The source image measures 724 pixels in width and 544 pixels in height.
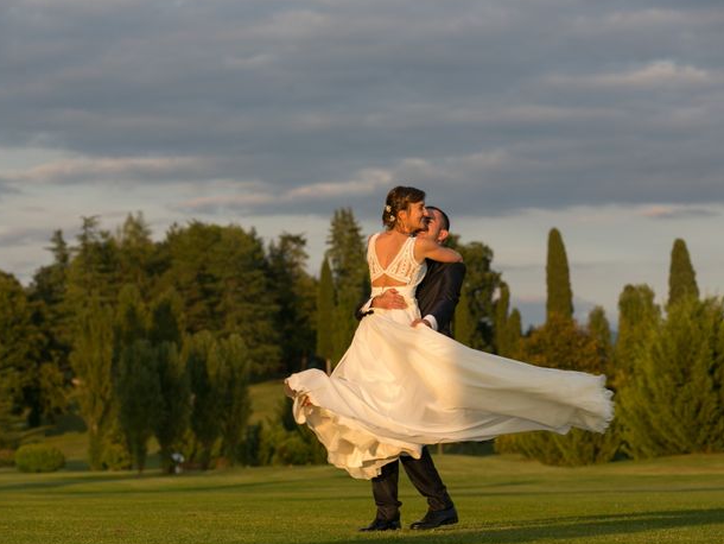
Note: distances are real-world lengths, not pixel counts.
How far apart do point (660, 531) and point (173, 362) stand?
156 ft

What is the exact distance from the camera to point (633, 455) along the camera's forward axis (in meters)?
46.2

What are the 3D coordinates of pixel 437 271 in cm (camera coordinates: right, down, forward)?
(65, -1, 1133)

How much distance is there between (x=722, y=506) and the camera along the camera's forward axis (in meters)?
16.1

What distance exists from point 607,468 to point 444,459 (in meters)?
15.1

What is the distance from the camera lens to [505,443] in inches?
2624

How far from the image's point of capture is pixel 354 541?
9944 mm

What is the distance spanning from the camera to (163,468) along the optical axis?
187 ft

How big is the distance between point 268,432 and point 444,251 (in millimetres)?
53649

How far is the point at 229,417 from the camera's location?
200 feet

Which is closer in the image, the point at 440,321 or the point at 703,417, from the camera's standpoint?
the point at 440,321

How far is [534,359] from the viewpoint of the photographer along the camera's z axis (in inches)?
2646

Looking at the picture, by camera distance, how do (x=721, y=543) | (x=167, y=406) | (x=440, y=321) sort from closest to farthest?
(x=721, y=543)
(x=440, y=321)
(x=167, y=406)

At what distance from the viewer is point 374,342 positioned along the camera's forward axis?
1103cm

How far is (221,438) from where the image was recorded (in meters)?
61.5

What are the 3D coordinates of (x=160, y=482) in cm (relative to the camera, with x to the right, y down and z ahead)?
(-609, 638, 3968)

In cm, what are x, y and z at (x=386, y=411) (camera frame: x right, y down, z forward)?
(20, 114, 1071)

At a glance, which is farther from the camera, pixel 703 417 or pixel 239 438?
pixel 239 438

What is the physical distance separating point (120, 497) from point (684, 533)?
61.7 ft

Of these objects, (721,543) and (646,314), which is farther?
(646,314)

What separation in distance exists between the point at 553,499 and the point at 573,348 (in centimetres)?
4747

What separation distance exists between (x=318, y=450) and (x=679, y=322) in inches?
938

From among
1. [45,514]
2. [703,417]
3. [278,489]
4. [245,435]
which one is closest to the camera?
[45,514]
